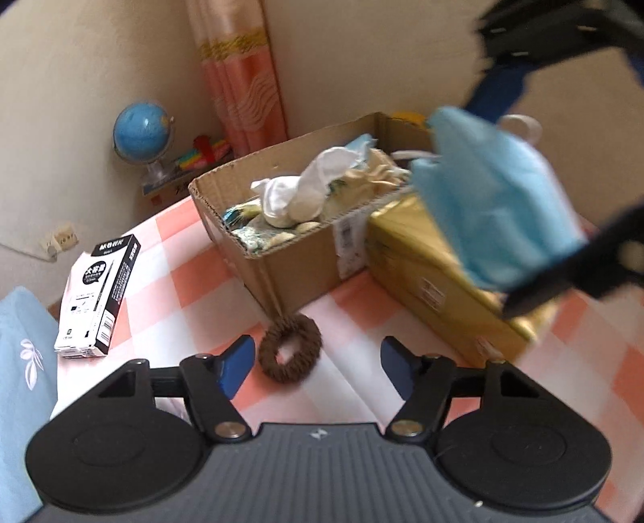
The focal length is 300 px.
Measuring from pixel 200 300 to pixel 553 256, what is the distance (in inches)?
9.84

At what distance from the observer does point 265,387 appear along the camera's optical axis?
185 mm

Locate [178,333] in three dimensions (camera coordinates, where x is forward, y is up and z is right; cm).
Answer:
(22.5, -5.2, -11.5)

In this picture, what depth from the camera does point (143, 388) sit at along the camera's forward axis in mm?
68

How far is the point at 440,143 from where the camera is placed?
103mm

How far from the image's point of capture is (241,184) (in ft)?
0.902

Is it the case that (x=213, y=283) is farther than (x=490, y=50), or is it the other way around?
(x=213, y=283)

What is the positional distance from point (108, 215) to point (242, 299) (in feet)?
3.521

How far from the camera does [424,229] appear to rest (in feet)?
0.585

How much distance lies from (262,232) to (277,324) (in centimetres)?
8.3

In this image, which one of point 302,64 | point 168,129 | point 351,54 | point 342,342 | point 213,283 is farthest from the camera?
point 168,129

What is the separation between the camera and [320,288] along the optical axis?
22.0 centimetres

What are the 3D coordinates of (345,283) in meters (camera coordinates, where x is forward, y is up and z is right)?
(0.234, -0.010, 0.021)

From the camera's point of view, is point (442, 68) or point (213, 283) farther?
point (442, 68)

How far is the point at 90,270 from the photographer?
0.877 ft

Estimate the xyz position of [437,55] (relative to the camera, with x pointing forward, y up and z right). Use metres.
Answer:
(0.318, 0.305, 0.169)

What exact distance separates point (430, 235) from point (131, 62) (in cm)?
112.8

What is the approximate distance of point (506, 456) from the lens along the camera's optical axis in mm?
42

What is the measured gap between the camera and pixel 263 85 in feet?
2.246

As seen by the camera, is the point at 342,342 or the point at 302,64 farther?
the point at 302,64

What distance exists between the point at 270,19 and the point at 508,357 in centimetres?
84.4

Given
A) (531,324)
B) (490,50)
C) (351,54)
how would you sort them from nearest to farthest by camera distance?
(490,50) < (531,324) < (351,54)

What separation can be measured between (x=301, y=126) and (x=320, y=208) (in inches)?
24.32
